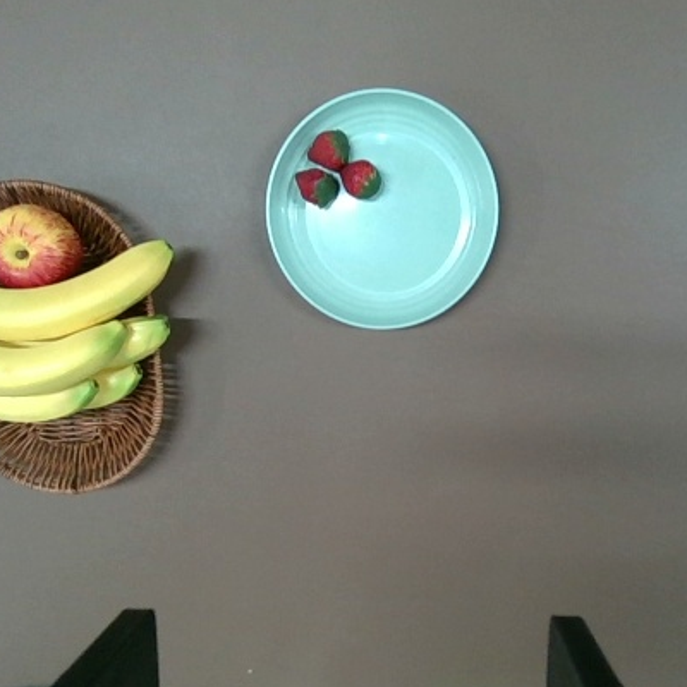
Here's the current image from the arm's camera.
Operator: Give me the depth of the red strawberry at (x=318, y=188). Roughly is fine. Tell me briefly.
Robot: In this image, the depth of the red strawberry at (x=318, y=188) is roughly 0.55 metres.
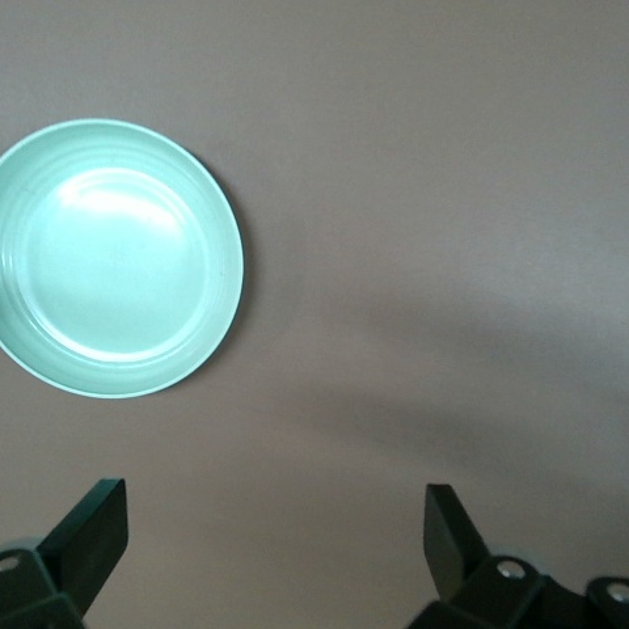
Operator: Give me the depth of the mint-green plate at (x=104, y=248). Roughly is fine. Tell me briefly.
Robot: In this image, the depth of the mint-green plate at (x=104, y=248) is roughly 0.38 metres.
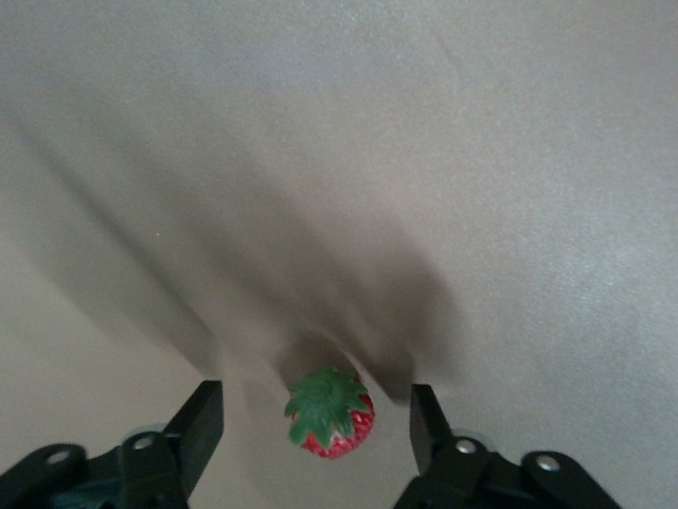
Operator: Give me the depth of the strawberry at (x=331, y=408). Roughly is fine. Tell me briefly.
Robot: In this image, the depth of the strawberry at (x=331, y=408) is roughly 0.14 metres.
